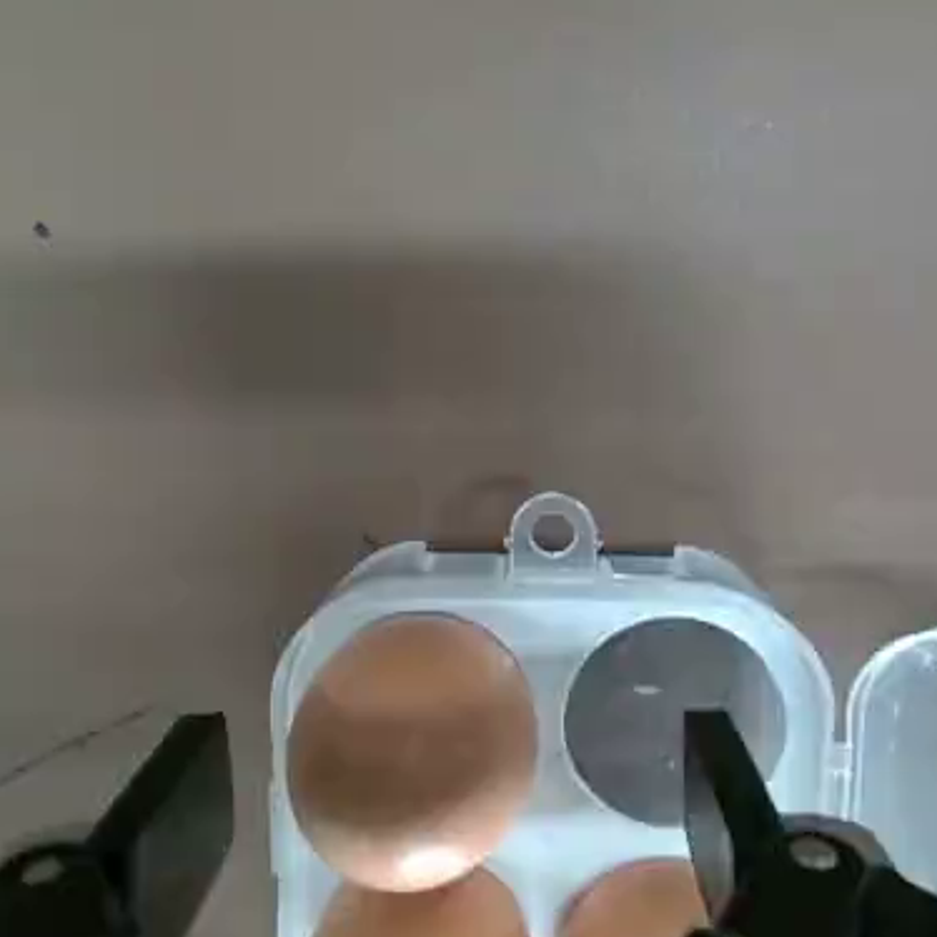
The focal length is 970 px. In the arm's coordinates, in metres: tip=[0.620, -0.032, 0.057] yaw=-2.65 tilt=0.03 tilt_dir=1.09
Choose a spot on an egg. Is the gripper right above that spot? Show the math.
Egg: at (417, 752)
Spot straight below the gripper: (465, 725)
Gap right in the image ≈ -0.007 m
Gap up in the image ≈ -0.003 m
Image right, in the arm's axes = (cos(yaw), sin(yaw)) = (cos(-2.65), sin(-2.65)) = (-0.882, -0.472)
Image up, in the arm's axes = (-sin(yaw), cos(yaw)) = (0.472, -0.882)
Move = gap right × image right + gap up × image up = -0.007 × (-0.882, -0.472) + (-0.003) × (0.472, -0.882) = (0.005, 0.006) m
Goal = tip + move = (0.620, -0.032) + (0.005, 0.006) = (0.625, -0.026) m
Distance to move = √(0.005² + 0.006²) = 0.008 m
Lined up (within 0.02 m)? 0.008 < 0.02, so yes
